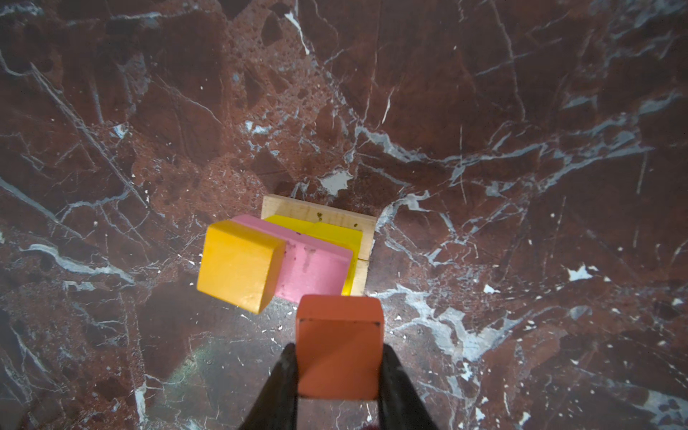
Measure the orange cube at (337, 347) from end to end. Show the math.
True size ≈ 2.9 cm
Endpoints: (295, 346), (382, 349)
Size in the image = √((382 − 295)² + (349 − 346)²) = 87 px
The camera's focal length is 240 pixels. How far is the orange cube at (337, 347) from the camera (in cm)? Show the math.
Distance = focal length × true size ÷ size in the image = 240 × 2.9 ÷ 87 = 8.0 cm
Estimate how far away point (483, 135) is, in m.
0.144
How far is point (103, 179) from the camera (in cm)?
19.9
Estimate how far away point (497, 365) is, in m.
0.163
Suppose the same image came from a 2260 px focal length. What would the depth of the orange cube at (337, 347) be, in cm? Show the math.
Distance = focal length × true size ÷ size in the image = 2260 × 2.9 ÷ 87 = 75.3 cm
